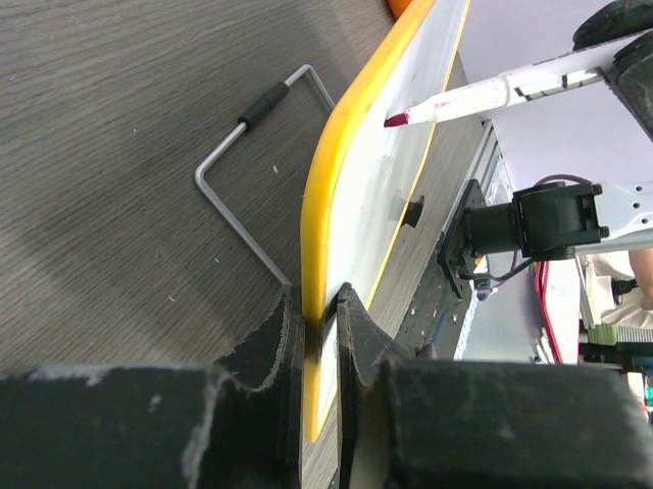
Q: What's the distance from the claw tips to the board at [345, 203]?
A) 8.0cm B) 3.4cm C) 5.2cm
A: C)
